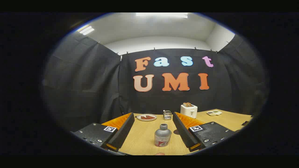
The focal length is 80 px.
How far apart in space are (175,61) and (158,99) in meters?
0.685

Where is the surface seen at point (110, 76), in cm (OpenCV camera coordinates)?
(-65.4, -19.7, 109.8)

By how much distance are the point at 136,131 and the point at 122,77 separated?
100.4 centimetres

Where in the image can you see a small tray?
(214, 113)

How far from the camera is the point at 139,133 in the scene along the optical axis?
16.59 inches

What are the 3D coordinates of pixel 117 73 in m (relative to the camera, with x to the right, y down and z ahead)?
(-0.580, -0.273, 1.220)

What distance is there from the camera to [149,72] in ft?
3.644

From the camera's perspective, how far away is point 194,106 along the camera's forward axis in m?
0.635

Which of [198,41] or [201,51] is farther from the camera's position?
[198,41]

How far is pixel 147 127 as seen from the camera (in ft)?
1.762

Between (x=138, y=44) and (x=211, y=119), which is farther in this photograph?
(x=138, y=44)

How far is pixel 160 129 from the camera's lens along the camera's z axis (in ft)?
0.931

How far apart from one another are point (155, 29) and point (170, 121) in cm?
197.7

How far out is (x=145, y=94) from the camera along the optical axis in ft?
3.534

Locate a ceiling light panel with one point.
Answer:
(162,14)

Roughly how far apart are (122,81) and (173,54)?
962 millimetres

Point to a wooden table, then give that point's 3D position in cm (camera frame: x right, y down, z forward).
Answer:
[145, 137], at (-4.0, 35.0, 36.2)

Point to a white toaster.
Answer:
(189, 110)

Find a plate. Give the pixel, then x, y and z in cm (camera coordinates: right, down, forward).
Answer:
[146,117], at (-5.1, 37.7, 76.6)

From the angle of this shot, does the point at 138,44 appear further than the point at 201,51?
Yes

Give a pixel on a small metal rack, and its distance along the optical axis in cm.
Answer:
(167,115), 71.0 cm

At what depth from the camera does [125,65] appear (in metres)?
1.247

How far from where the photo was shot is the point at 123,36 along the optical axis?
1.461 meters
